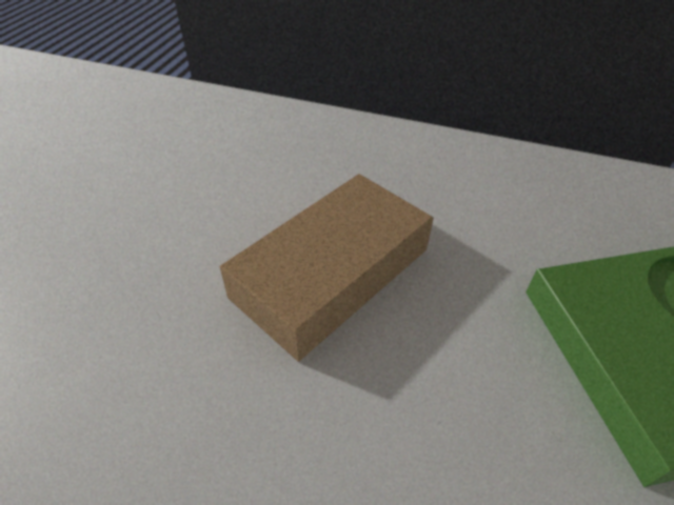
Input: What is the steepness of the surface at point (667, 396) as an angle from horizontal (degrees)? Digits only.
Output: 0
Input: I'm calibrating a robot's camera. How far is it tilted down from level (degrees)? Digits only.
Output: 47
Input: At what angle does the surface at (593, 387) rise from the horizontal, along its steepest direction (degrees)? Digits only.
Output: 90
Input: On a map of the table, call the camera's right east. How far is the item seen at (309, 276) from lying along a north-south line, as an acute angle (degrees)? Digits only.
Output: 43
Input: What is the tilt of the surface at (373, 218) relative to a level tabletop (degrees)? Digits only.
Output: 0
